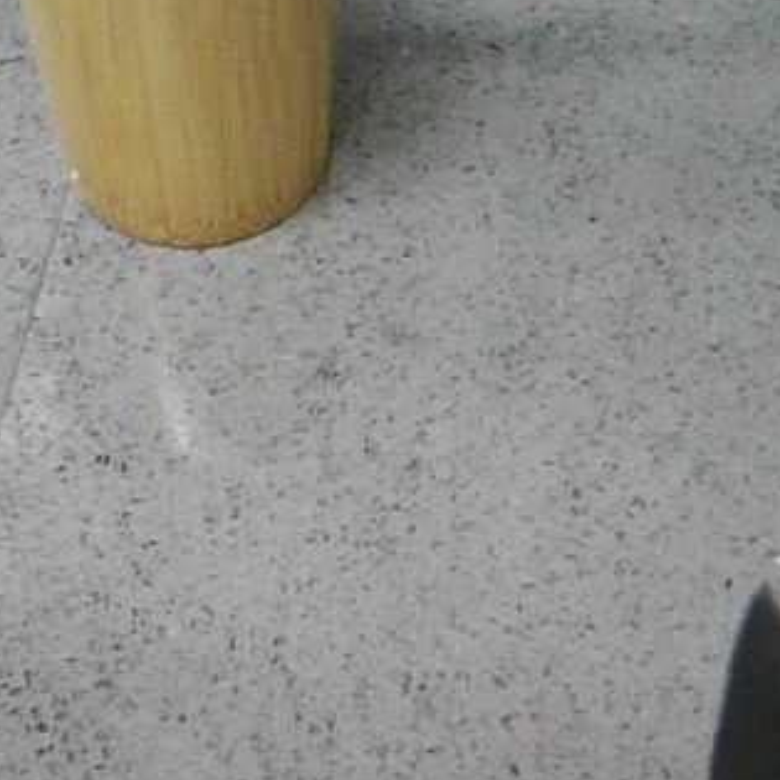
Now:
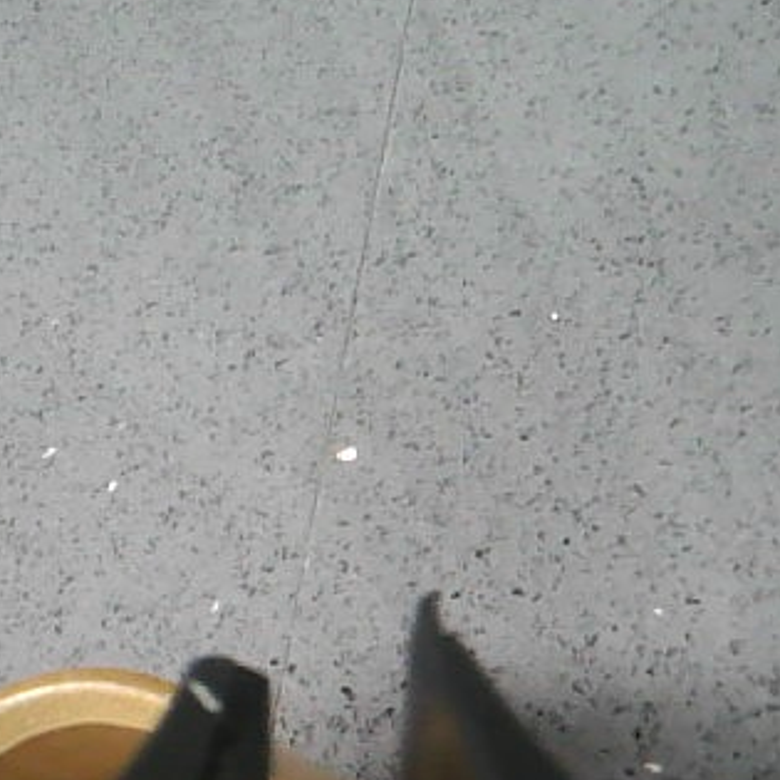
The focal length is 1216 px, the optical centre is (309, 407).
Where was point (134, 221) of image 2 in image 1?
out of view
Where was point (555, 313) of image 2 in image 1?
out of view
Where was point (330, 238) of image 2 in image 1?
out of view
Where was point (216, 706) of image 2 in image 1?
on the gripper
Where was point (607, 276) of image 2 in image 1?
out of view
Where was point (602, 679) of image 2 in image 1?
out of view
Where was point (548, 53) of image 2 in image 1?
out of view
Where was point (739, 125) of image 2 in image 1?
out of view
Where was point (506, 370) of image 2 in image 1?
out of view
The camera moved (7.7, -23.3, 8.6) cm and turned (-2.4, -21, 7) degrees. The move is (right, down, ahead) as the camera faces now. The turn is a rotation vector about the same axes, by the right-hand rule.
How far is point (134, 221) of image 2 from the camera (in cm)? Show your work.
In image 1: out of view, so can't triangulate
Depth ≈ 41.7 cm
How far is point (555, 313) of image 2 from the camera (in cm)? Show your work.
In image 1: out of view, so can't triangulate
Depth ≈ 33.6 cm
